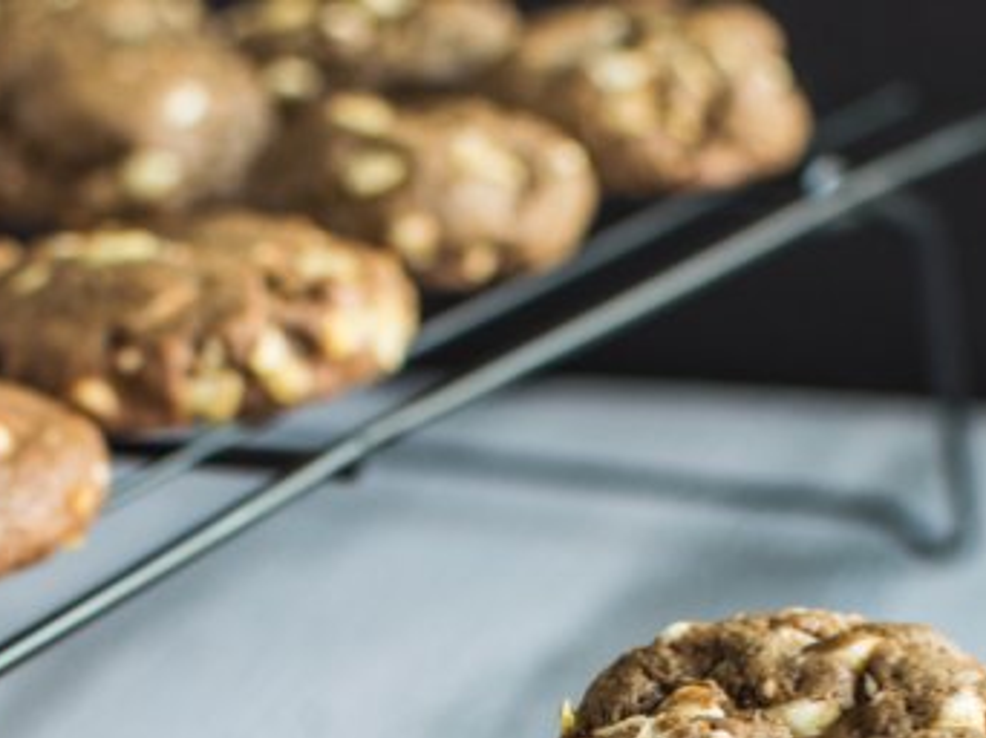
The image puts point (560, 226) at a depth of 0.621m.
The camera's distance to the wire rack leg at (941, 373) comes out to 0.749m.
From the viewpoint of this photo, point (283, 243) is 0.565m away.
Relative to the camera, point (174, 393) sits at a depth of 0.541m.
